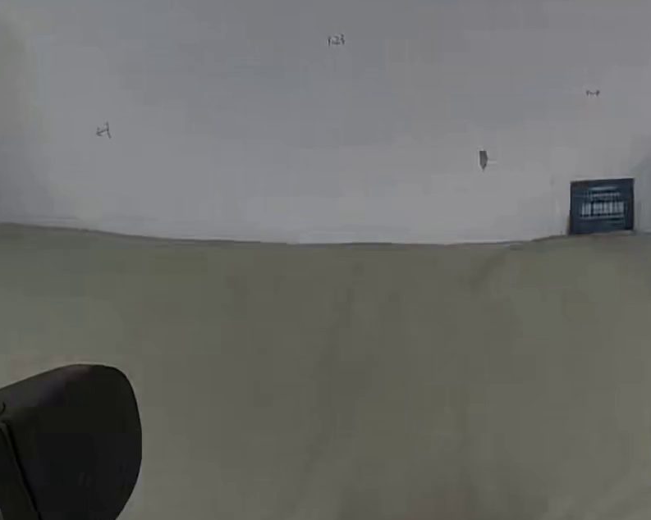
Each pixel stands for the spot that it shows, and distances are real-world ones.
<question>Between pixel (57, 116) and pixel (214, 438), what's the distance? A rough figure will do.</question>
<answer>106 centimetres</answer>
<question>Would you say pixel (337, 187) is behind pixel (214, 438), depth-wise, from the camera's view? Reply YES or NO.</question>
<answer>YES</answer>
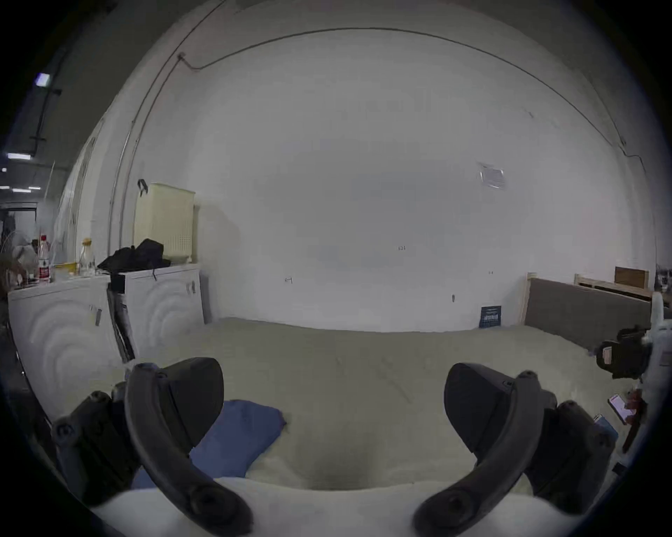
<question>Between pixel (198, 255) and pixel (385, 287), what's the distance? A rough figure will do.</question>
<answer>128 centimetres</answer>
<question>Would you say pixel (189, 181) is behind pixel (483, 317), depth-wise, from the camera's view? Reply YES or NO.</question>
<answer>YES</answer>
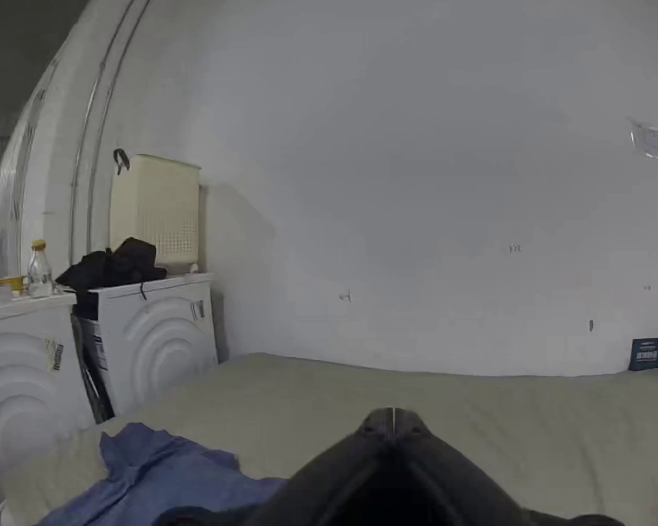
<question>Between pixel (152, 375) and pixel (316, 33), what's the distance? A rough figure will do.</question>
<answer>162 centimetres</answer>
<question>Would you say pixel (276, 66) is behind pixel (152, 375), depth-wise, from the camera's view? Reply YES or NO.</question>
<answer>YES</answer>
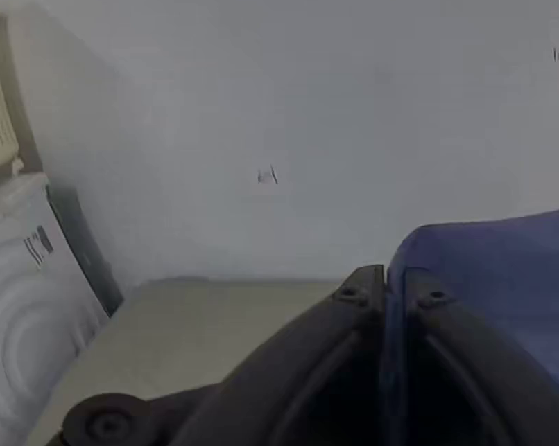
<question>Between pixel (125, 190) and pixel (329, 197), what's the distance? A rough figure will do.</question>
<answer>54 centimetres</answer>
<question>Would you say pixel (258, 111) is behind pixel (202, 242), depth-wise, from the camera's view? Reply YES or NO.</question>
<answer>NO</answer>
